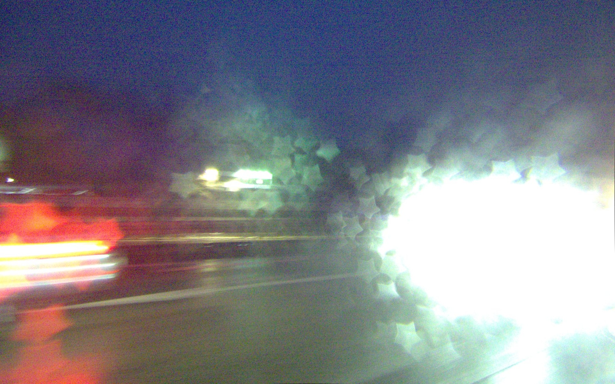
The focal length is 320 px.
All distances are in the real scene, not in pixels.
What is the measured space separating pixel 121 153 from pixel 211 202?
18972mm

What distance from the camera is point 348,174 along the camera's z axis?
29.8 m

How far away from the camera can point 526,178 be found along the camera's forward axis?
23.5 metres

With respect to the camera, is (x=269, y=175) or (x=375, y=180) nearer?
(x=269, y=175)

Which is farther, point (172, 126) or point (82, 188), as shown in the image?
point (82, 188)

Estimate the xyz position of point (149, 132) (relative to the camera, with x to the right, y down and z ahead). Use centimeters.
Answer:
(-1131, -416, 2228)

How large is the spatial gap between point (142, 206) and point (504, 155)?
39462 mm

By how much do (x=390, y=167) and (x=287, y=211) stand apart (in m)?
16.1

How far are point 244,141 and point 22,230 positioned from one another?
874 inches

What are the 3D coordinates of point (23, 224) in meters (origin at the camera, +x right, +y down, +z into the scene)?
(-3.15, 0.32, 3.47)

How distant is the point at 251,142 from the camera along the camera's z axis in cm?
2603

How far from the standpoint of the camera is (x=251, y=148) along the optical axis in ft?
87.6

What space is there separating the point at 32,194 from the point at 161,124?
23.9 m

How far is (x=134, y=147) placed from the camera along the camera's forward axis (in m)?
22.2

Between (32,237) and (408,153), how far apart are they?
34.2m

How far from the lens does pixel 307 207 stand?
45.5 m

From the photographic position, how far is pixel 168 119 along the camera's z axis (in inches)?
920

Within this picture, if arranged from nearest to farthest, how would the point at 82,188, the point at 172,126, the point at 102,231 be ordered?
1. the point at 102,231
2. the point at 172,126
3. the point at 82,188

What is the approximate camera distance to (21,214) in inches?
138

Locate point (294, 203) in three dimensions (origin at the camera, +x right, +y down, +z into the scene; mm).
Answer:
(-2229, 1206, 44793)

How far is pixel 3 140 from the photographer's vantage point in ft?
29.1

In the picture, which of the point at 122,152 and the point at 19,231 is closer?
the point at 19,231

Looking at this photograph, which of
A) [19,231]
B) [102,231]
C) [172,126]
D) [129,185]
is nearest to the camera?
[19,231]
